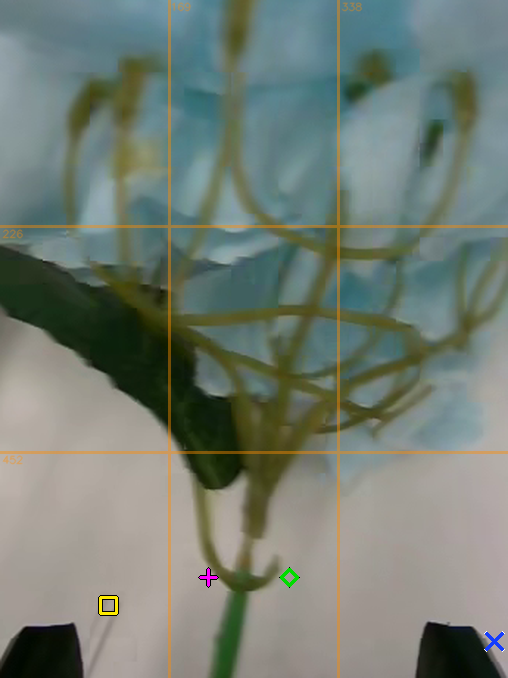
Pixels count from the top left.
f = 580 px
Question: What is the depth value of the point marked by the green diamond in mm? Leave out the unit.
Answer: 179

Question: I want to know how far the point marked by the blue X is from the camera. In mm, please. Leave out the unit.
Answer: 174

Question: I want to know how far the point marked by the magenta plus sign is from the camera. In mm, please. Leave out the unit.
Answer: 180

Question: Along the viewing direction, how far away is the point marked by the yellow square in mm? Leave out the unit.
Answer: 182

